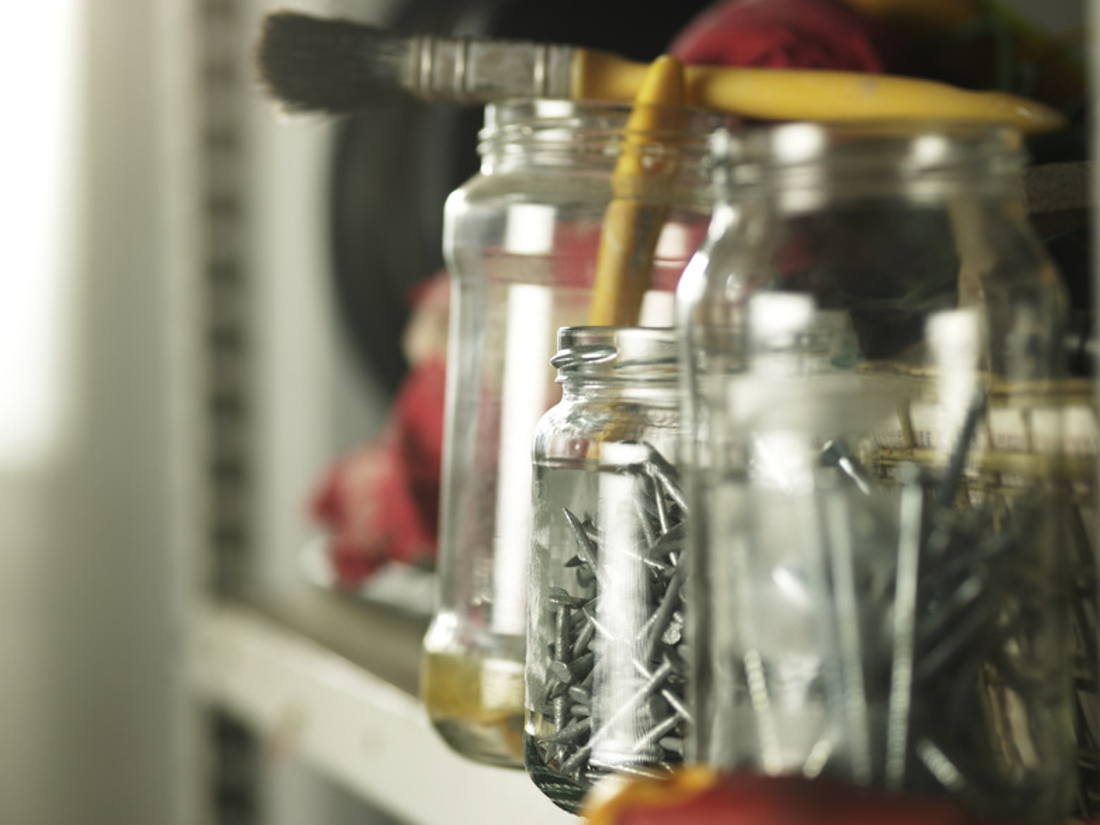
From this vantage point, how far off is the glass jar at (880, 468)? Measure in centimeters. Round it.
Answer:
36 cm
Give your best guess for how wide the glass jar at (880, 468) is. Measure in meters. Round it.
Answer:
0.08 m
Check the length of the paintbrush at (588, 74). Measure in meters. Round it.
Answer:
0.21 m
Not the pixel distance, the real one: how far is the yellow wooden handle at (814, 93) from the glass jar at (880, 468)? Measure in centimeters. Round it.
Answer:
12 cm
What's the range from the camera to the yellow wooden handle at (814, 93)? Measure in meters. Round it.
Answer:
0.43 m
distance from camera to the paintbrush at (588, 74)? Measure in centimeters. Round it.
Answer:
46 cm
